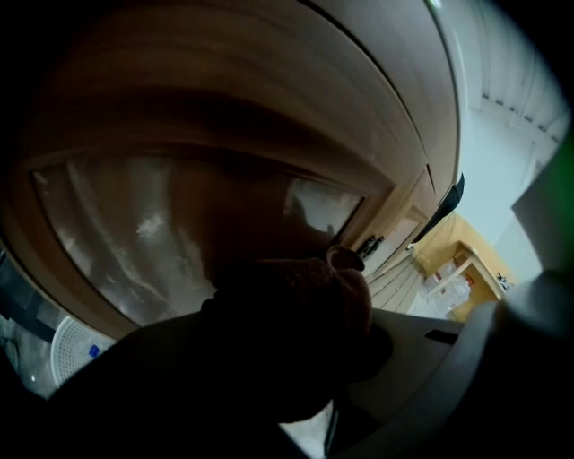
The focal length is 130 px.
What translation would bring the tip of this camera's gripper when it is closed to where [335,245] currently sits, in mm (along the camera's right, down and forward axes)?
(37, -40, 12)

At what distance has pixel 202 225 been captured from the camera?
70 millimetres

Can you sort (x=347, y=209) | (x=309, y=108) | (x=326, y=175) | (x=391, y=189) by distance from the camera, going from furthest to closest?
(x=347, y=209), (x=391, y=189), (x=326, y=175), (x=309, y=108)

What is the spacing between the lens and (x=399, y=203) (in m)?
0.10

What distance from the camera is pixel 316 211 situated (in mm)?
103

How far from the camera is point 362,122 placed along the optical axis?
0.04 metres

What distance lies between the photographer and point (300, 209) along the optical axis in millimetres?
97

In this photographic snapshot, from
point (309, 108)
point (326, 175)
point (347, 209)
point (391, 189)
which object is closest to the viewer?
point (309, 108)

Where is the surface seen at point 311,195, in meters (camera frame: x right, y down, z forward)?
(0.017, -0.025, 0.094)

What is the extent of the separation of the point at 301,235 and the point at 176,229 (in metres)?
0.09

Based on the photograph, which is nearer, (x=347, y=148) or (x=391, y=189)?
(x=347, y=148)

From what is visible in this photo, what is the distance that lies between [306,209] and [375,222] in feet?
0.20

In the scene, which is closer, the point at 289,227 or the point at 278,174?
the point at 278,174

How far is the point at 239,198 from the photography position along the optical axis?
0.06 meters

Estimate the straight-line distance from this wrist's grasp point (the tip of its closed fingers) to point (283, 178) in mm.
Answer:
93

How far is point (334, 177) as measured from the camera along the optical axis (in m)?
0.06

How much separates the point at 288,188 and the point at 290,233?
40 mm

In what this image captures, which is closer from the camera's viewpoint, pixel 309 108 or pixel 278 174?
pixel 309 108

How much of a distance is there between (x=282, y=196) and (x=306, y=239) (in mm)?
48

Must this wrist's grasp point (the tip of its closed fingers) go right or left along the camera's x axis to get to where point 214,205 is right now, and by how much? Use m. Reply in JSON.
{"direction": "left", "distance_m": 0.041}

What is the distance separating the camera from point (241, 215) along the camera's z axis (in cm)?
7.2

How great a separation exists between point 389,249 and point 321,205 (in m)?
0.21

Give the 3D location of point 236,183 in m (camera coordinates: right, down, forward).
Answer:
(-0.022, -0.021, 0.054)

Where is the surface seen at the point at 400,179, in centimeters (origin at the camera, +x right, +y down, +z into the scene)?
(7.8, -3.6, 7.5)

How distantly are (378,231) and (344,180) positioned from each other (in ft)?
0.33

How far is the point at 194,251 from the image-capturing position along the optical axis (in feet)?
0.26
